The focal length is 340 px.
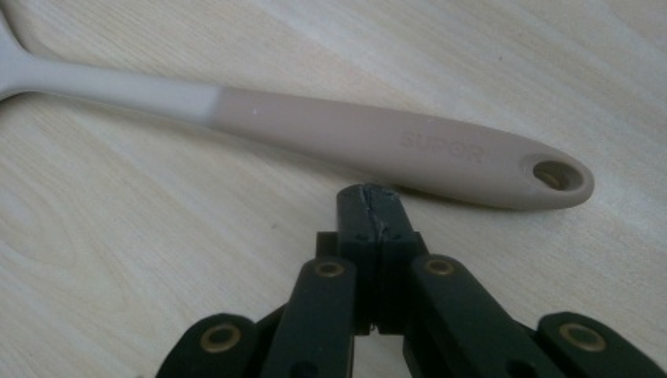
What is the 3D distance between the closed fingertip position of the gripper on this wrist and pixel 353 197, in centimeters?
2.1

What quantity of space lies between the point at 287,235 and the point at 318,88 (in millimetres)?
56

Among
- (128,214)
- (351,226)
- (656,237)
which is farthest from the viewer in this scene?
(128,214)

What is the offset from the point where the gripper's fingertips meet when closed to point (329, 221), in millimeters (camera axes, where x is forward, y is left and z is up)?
(13, 10, -5)

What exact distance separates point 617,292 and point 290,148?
11.6 cm

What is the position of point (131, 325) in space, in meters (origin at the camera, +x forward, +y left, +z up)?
(0.137, 0.081, -0.055)

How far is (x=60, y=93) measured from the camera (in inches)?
5.71

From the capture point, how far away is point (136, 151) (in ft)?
0.464

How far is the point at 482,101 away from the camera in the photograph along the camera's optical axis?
0.387 ft

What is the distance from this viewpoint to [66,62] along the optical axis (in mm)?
150

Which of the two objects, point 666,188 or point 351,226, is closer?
point 351,226

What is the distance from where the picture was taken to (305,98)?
12.0 cm

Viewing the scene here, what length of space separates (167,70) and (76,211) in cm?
7.2

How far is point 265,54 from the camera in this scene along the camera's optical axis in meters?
0.134

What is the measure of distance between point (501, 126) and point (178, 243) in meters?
0.128

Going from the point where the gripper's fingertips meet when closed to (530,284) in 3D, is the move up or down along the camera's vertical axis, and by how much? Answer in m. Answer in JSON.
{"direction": "down", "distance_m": 0.025}

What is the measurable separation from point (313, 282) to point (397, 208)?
3.2 centimetres

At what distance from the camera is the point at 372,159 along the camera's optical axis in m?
0.108

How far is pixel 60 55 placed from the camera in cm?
15.1

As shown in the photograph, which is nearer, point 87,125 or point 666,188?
point 666,188

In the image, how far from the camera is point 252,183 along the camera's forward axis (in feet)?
0.431

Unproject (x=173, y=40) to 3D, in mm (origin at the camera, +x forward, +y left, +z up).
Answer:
(141, 66, 62)

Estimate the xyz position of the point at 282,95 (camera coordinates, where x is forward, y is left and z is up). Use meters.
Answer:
(0.121, 0.018, 0.033)

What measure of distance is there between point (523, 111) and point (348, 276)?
89 mm

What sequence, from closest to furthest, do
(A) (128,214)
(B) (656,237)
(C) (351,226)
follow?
(C) (351,226)
(B) (656,237)
(A) (128,214)

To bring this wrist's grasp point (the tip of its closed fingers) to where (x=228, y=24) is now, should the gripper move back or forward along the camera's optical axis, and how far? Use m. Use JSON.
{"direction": "forward", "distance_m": 0.025}

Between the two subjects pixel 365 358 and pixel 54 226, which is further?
pixel 54 226
